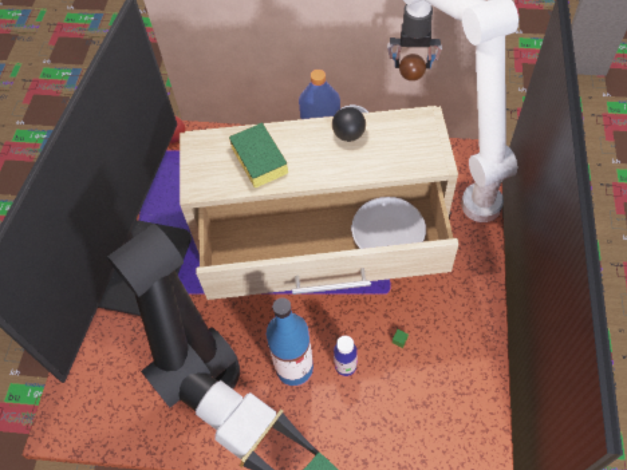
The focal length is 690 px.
lens-to-bowl seen at column 387, row 224 distance: 1.40 m.
3D distance between the bottle seen at column 290, row 344 and the ball seen at column 411, row 67: 0.78 m.
depth at the ball seen at column 411, row 67: 1.65 m.
line length pixel column 517, row 354 to the bowl seen at column 387, row 224: 0.40 m.
